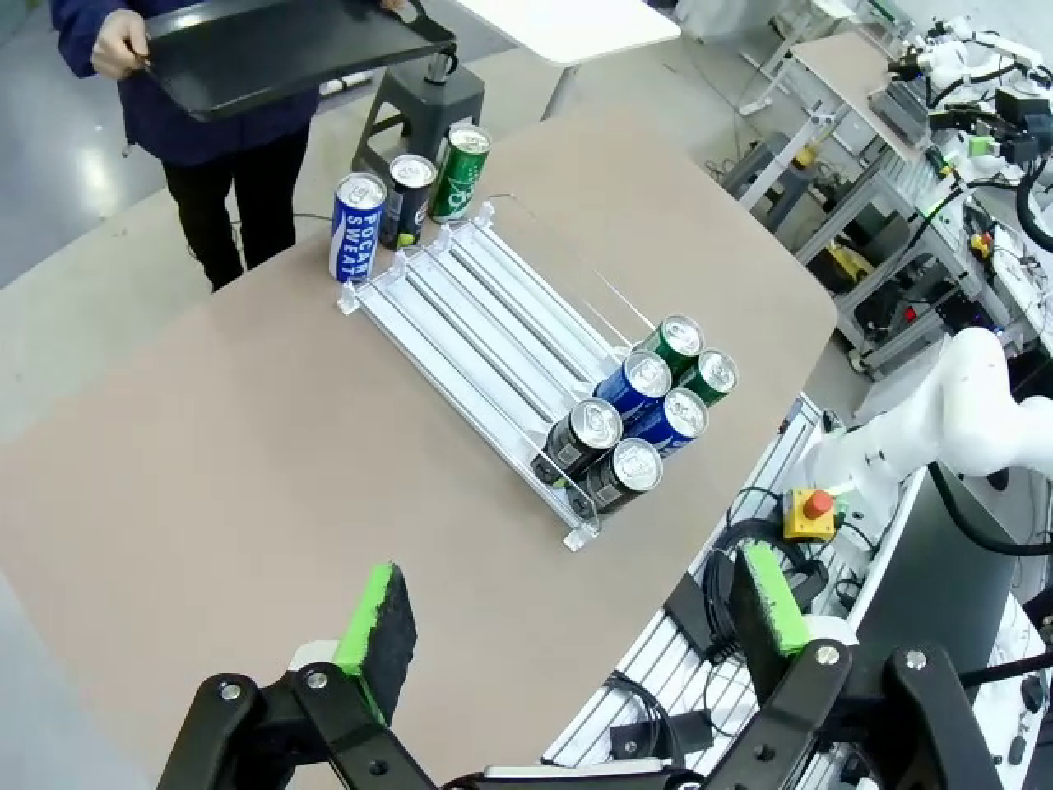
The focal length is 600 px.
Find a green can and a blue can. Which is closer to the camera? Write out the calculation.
Green can: pixel (469, 144), depth ≈ 64.1 cm
Blue can: pixel (642, 379), depth ≈ 56.4 cm
Depths: 56.4 < 64.1
Answer: blue can
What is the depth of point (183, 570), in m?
0.481
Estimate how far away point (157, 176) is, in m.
1.633
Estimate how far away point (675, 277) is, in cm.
85.4
